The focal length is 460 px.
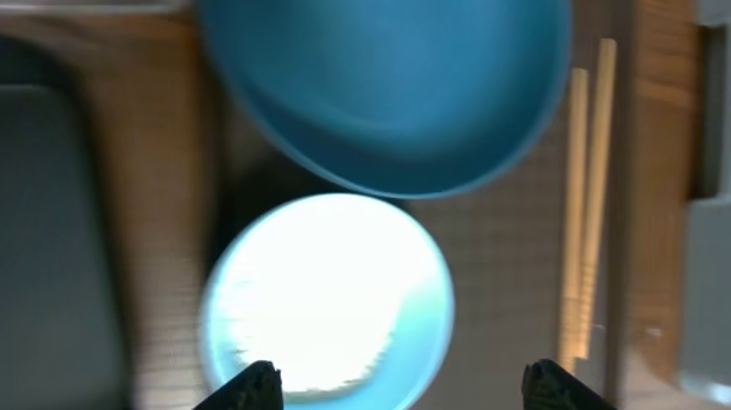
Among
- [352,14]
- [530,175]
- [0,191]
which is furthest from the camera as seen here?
[530,175]

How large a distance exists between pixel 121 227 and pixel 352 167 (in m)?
0.115

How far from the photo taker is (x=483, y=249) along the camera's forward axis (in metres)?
0.303

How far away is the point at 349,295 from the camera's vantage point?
259 millimetres

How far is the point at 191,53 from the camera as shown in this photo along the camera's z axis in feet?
0.791

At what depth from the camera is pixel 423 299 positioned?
0.827ft

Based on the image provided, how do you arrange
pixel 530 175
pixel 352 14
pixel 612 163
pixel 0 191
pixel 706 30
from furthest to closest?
pixel 706 30 → pixel 612 163 → pixel 530 175 → pixel 352 14 → pixel 0 191

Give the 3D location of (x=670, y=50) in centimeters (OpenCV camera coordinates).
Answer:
(25.4, -12.9, 36.9)

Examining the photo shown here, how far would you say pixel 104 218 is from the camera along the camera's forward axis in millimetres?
228

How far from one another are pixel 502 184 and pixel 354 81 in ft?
0.395

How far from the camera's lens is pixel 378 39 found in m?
0.275

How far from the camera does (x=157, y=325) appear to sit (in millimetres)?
236

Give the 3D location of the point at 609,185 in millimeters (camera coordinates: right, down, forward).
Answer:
(187, -15, 342)

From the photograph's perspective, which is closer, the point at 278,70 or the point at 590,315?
the point at 278,70

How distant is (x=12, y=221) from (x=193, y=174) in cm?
7.7

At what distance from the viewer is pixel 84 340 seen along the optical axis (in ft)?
0.735

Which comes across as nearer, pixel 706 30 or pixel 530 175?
pixel 530 175

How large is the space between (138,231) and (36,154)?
0.053m

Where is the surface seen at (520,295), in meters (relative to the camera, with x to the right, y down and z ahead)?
(0.109, 0.063, 0.315)

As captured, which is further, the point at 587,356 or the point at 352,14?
the point at 587,356

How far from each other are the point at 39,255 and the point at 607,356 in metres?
0.371

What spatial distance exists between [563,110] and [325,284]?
0.692 feet

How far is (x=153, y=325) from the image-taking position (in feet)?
0.774
